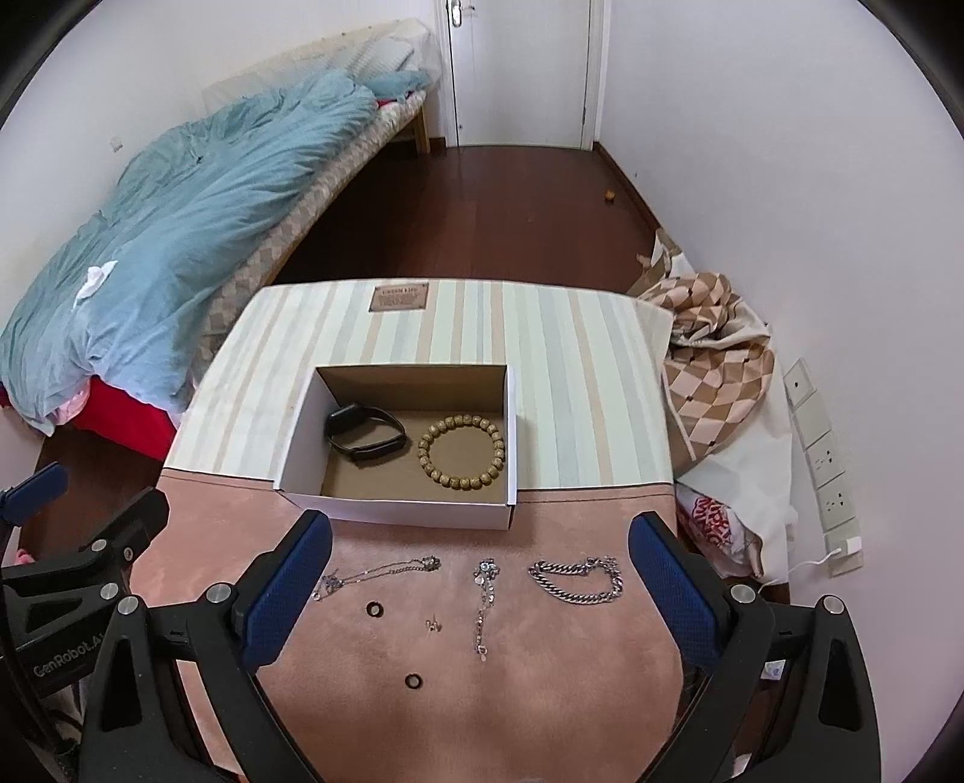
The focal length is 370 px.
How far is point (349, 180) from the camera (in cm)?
88.1
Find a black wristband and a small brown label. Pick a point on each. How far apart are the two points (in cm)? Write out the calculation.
Black wristband: pixel (349, 417), depth ≈ 33.1 cm
Small brown label: pixel (413, 294), depth ≈ 45.7 cm
Difference across the image ≈ 15.8 cm
Depth difference = 45.7 - 33.1 = 12.6 cm
Total distance = √(difference across the image² + depth difference²) = √(15.8² + 12.6²) = 20.2 cm
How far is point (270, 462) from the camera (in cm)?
33.8
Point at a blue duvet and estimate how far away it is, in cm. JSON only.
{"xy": [199, 199], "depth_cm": 46.7}
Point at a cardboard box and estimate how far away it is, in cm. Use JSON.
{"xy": [390, 490], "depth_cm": 32.0}
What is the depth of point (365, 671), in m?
0.234
